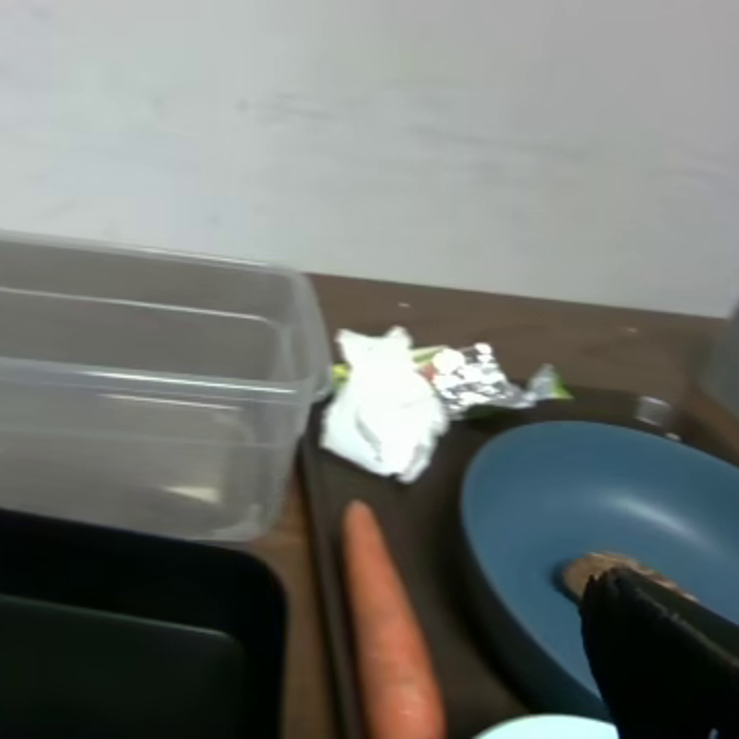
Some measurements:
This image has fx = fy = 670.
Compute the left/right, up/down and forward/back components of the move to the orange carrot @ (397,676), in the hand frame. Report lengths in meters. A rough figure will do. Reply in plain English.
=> 0.05 m right, 0.14 m down and 0.10 m forward to reach the orange carrot.
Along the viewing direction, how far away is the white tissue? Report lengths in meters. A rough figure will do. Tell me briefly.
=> Maybe 0.39 m.
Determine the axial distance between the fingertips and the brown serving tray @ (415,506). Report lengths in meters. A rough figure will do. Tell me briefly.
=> Roughly 0.23 m ahead of the tips.
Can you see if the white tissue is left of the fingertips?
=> no
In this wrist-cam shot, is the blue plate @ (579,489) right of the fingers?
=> yes
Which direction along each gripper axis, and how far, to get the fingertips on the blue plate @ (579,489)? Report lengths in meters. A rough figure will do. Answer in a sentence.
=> The fingertips will meet the blue plate @ (579,489) after a gripper-frame move of 0.17 m right, 0.15 m down and 0.23 m forward.
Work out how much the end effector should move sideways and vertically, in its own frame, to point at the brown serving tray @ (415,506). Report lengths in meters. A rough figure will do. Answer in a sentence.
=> The in-plane displacement from the gripper axis to the brown serving tray @ (415,506) amounts to 0.08 m right and 0.16 m down.
